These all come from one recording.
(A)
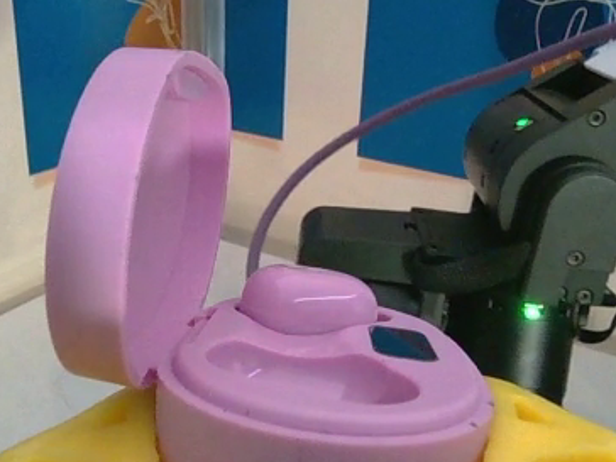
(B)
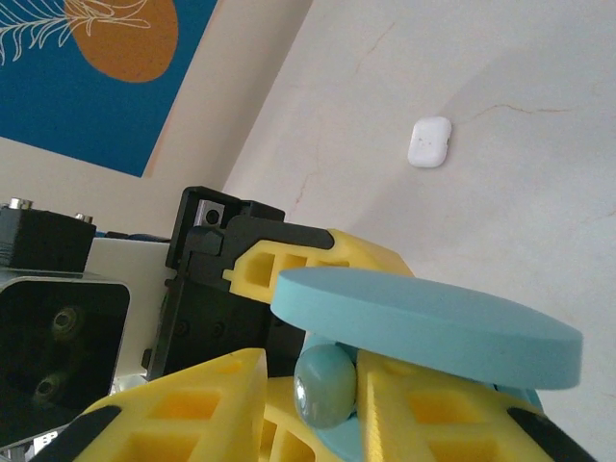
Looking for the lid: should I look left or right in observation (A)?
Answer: left
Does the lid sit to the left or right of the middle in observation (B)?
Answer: right
